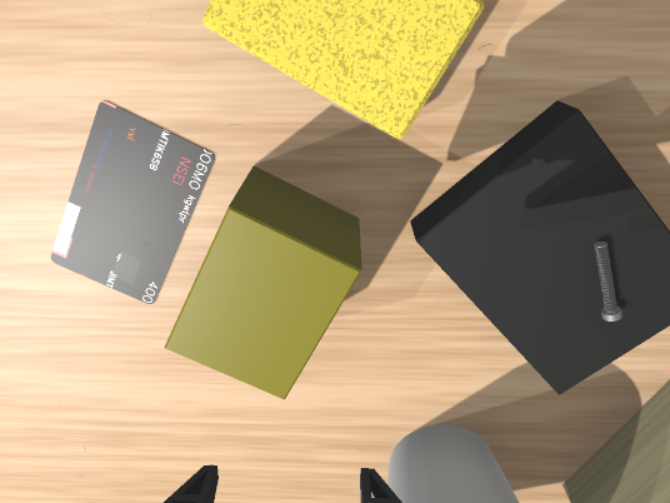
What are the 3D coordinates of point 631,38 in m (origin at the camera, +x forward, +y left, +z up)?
(0.228, -0.118, 0.085)

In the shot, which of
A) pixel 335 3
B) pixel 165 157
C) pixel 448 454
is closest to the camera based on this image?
pixel 335 3

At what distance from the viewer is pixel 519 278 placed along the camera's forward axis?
0.241 m

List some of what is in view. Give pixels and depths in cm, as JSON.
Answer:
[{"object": "sponge", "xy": [349, 30], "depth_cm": 20.3}, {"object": "box", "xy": [269, 284], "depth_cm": 20.9}, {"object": "card", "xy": [130, 203], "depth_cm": 25.9}, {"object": "cup", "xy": [463, 498], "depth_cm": 24.8}, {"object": "bolt", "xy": [606, 283], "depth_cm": 23.5}]

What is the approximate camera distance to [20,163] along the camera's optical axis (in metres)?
0.253

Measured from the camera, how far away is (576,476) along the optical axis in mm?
313

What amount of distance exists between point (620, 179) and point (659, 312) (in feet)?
0.215

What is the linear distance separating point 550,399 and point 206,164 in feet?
0.698

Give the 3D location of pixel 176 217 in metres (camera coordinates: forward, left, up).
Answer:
(0.261, 0.074, 0.016)

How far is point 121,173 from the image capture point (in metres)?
0.253

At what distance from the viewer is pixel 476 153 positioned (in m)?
0.247

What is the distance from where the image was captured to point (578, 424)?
0.303 m

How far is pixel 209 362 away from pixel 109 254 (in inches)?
3.39

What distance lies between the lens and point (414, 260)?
0.268 meters

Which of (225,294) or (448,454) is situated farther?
(448,454)

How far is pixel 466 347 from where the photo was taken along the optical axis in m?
0.286

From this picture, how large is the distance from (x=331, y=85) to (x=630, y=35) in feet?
0.401
